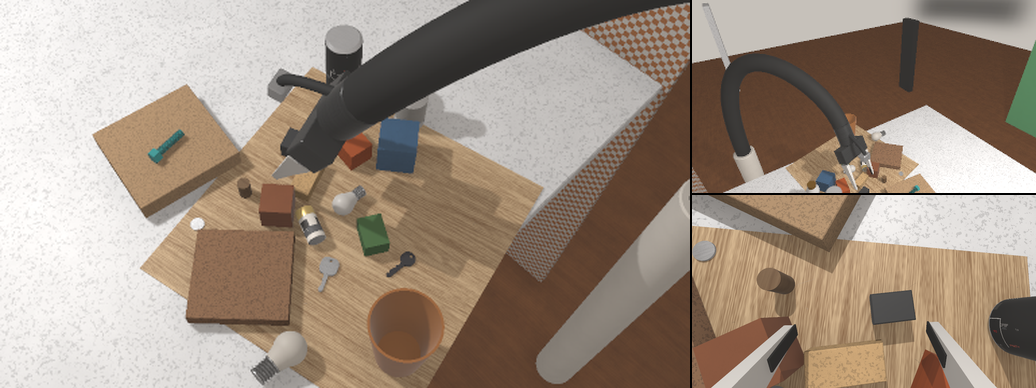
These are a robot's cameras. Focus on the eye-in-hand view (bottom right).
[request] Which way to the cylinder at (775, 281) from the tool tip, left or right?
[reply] left
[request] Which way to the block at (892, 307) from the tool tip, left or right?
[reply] right
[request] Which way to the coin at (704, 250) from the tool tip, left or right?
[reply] left
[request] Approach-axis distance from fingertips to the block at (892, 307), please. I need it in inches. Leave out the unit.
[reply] 0.9
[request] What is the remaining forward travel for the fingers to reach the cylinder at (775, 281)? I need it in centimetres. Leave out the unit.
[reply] 2.8
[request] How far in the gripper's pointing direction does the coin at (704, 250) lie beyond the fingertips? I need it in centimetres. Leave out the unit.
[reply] 6.3
